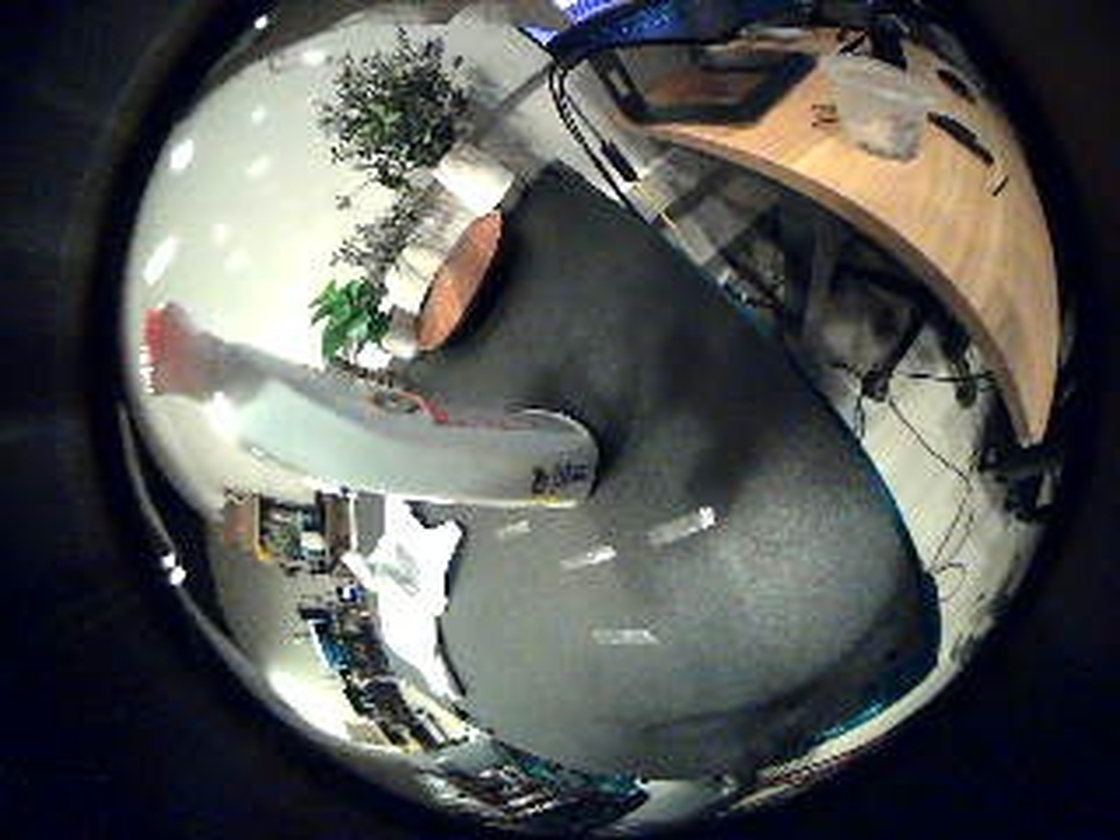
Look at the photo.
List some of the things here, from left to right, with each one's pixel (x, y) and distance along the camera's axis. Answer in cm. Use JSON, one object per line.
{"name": "white plant pot", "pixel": [400, 337], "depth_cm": 41.5}
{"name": "white plant pot", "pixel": [407, 288], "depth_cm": 48.5}
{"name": "white plant pot", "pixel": [425, 260], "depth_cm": 45.7}
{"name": "white plant pot", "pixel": [446, 218], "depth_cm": 50.6}
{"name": "brown round lid", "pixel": [456, 285], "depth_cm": 36.4}
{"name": "white plant pot", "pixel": [481, 183], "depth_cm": 36.8}

